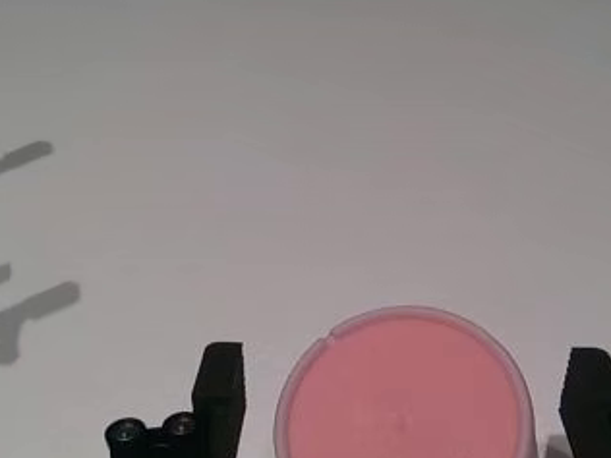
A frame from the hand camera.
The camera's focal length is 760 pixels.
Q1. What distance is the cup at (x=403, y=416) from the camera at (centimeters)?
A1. Depth: 15.3 centimeters.

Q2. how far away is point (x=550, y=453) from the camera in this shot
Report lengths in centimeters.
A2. Its depth is about 22.2 centimeters.

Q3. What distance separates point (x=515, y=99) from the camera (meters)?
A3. The depth is 0.303 meters.

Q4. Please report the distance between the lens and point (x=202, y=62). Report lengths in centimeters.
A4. Close to 35.4 centimeters.

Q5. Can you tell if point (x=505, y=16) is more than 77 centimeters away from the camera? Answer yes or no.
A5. No

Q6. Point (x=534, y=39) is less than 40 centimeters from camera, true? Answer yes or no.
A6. Yes

